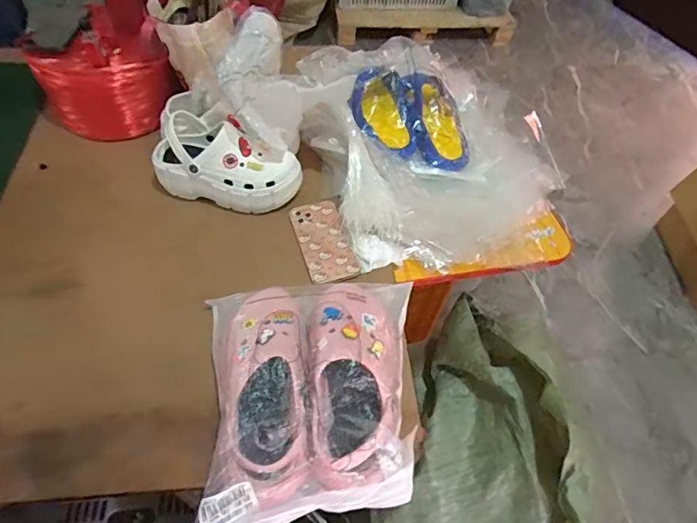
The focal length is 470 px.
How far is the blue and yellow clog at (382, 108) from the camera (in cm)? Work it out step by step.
Edge pixels: (379, 67), (401, 157)
True size ≈ 17.1 cm
Size in pixels = √((401 − 379)² + (157 − 67)²) = 93 px
Distance from the camera = focal length × true size / size in pixels = 470 × 17.1 / 93 = 86.4 cm
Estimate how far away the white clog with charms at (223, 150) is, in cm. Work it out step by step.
Edge pixels: (160, 122), (301, 185)
True size ≈ 27.3 cm
Size in pixels = √((301 − 160)² + (185 − 122)²) = 154 px
Distance from the camera = focal length × true size / size in pixels = 470 × 27.3 / 154 = 83.3 cm
